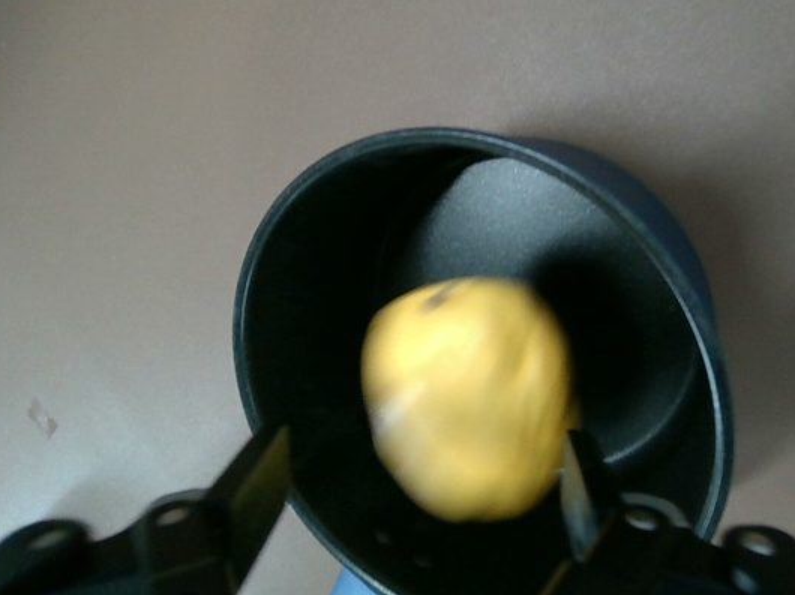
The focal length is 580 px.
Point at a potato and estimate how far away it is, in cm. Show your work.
Position in the image: (465, 394)
Opposite edges: (456, 279), (481, 519)
Size in pixels = √((481 - 456)² + (519 - 279)²) = 241 px
True size ≈ 7.6 cm
Depth = focal length · true size / size in pixels = 580 · 7.6 / 241 = 18.3 cm
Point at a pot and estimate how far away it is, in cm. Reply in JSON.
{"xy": [269, 269], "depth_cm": 21.2}
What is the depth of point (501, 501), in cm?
17.8
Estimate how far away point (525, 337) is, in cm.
17.7
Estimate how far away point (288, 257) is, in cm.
21.8
